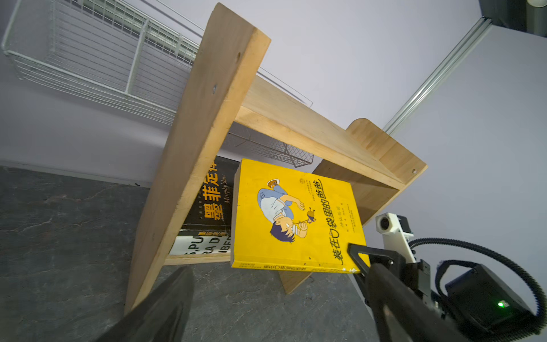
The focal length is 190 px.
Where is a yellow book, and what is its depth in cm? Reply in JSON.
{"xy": [295, 216], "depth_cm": 27.9}
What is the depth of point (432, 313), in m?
0.062
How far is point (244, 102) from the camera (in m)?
0.170
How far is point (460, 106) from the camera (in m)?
0.686
